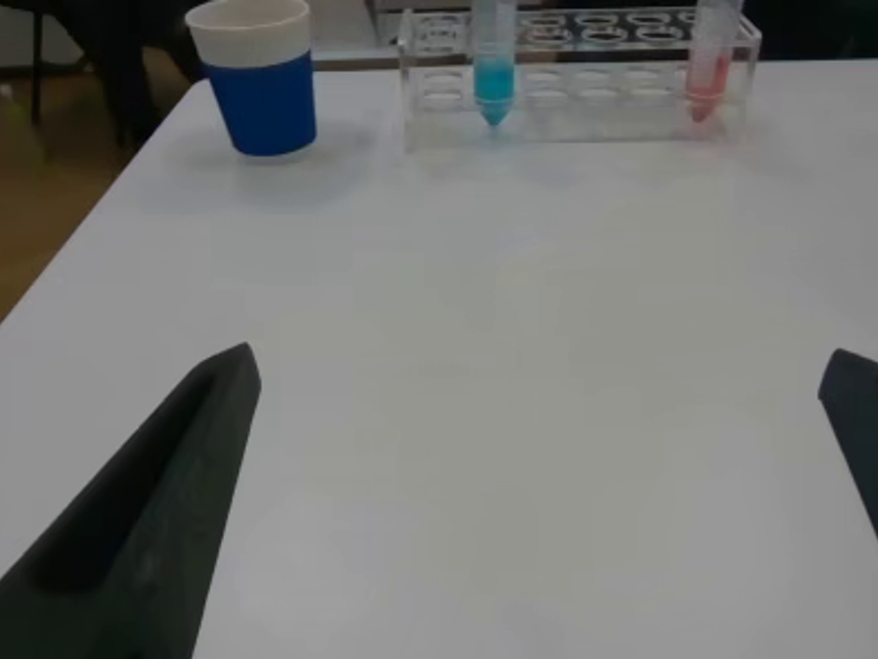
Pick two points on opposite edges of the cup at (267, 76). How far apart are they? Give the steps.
Real size ≈ 6.3 cm
Opposite edges: (211, 79), (312, 74)
Apparent size = sqrt((312 - 211)^2 + (79 - 74)^2) = 101 px
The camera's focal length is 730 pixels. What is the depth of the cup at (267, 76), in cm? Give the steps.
Depth = focal length * real size / apparent size = 730 * 6.3 / 101 = 45.5 cm
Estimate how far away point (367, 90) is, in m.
0.59
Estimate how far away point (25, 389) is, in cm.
33.5
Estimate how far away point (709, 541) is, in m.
0.27
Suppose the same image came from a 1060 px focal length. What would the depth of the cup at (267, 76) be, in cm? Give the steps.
Depth = focal length * real size / apparent size = 1060 * 6.3 / 101 = 66.1 cm
